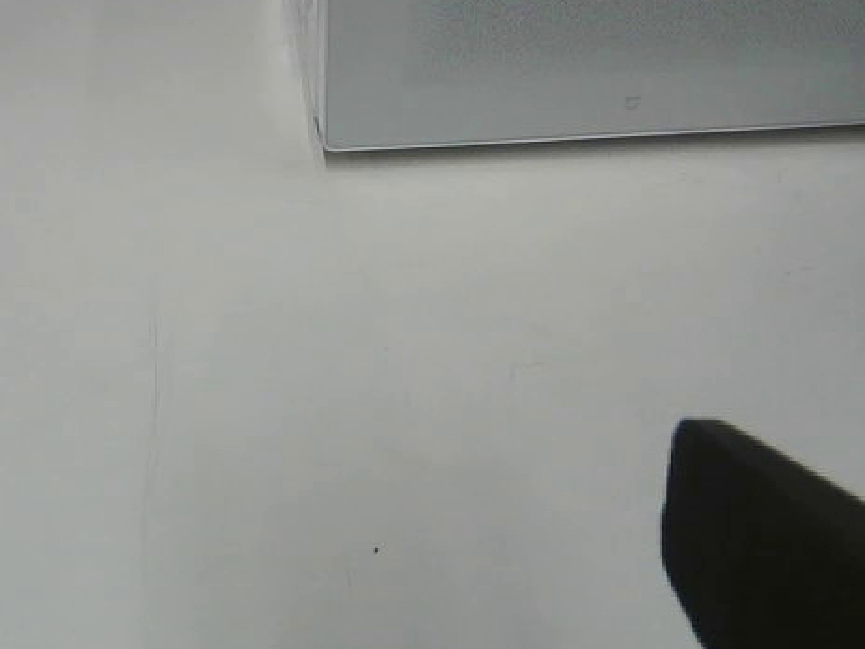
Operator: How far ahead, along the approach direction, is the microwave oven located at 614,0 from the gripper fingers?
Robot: 15.2 in
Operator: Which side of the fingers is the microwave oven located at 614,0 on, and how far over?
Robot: 6.3 in right
